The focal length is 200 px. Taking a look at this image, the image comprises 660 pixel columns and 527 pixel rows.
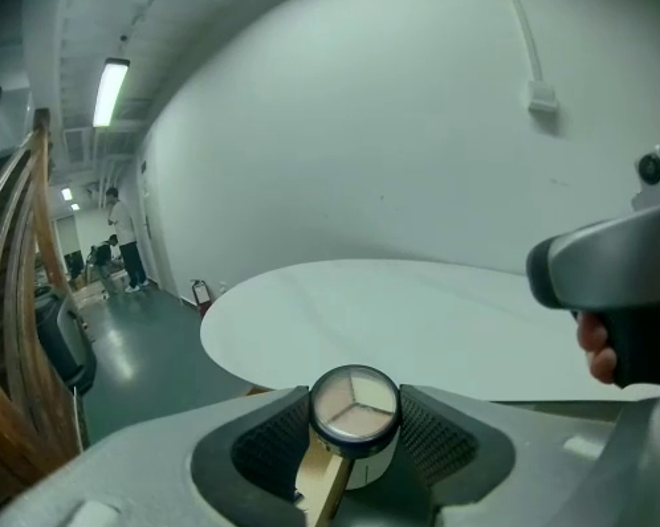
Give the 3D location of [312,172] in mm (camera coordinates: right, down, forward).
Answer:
(-76, -360, 779)

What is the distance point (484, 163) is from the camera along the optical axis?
0.462 m

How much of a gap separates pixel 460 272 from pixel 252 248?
99.0cm

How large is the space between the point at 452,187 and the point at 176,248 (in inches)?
83.76

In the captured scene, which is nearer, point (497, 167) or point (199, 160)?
point (497, 167)

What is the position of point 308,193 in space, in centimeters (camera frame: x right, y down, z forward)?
(-9.2, -28.3, 81.2)

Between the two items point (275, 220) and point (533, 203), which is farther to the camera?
point (275, 220)

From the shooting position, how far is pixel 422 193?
58.4cm

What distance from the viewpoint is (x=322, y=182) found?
2.507ft

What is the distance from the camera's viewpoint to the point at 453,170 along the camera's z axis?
51.5 cm

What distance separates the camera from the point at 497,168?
444 mm

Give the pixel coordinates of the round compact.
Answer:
(354, 409)

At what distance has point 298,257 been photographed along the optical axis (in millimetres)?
922

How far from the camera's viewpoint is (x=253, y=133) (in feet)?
2.920

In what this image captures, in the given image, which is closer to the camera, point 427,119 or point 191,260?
point 427,119

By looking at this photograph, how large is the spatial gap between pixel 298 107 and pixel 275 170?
281 millimetres

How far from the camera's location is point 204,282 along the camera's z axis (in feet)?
4.985

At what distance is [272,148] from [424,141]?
0.642 metres
